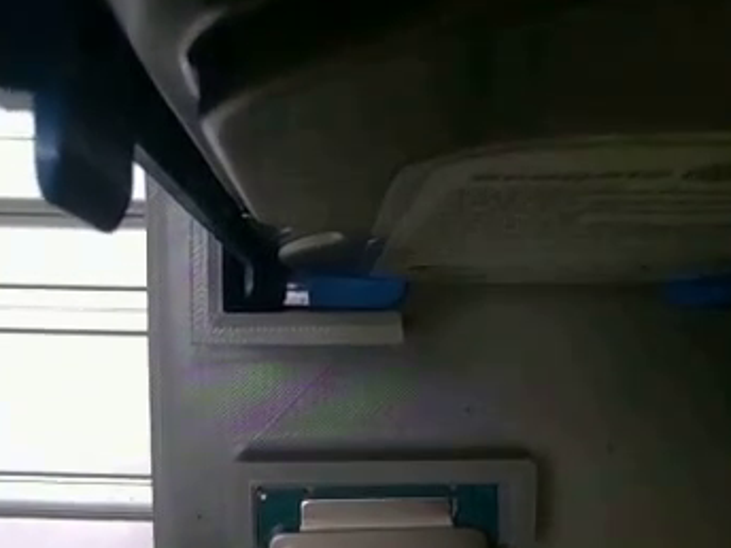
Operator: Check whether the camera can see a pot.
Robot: Nope
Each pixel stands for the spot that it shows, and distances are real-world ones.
Operator: Tell me the distance between pixel (75, 532) and pixel (608, 362).
Robot: 116 millimetres
